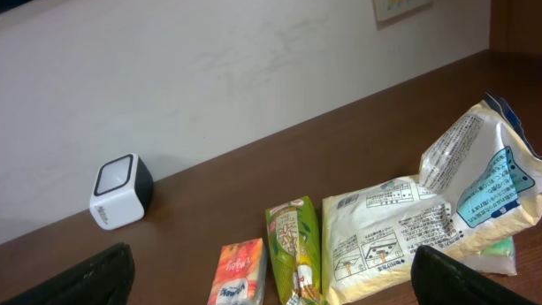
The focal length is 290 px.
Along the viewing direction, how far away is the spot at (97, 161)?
It's 60.9 centimeters away.
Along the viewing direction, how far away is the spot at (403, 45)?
It's 60.0 centimeters away.
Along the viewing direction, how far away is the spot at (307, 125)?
It's 61.3 centimeters away.
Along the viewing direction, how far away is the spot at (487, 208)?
It's 19.1 centimeters away.
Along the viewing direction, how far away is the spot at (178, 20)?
It's 51.9 centimeters away.
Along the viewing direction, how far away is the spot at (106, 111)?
It's 56.9 centimeters away.
